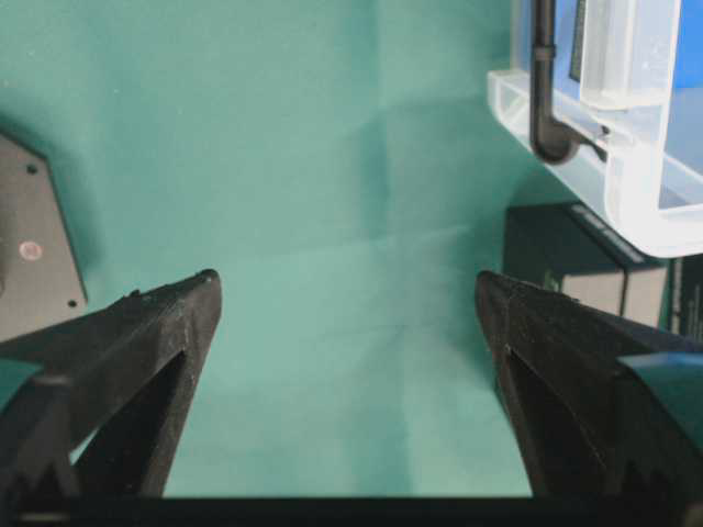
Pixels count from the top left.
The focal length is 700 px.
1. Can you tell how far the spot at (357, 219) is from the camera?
413 millimetres
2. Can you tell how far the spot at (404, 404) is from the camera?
480 millimetres
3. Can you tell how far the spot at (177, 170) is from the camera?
384 millimetres
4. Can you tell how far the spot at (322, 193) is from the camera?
403 millimetres
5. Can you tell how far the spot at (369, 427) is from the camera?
485 millimetres
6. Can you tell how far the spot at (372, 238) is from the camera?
420 millimetres
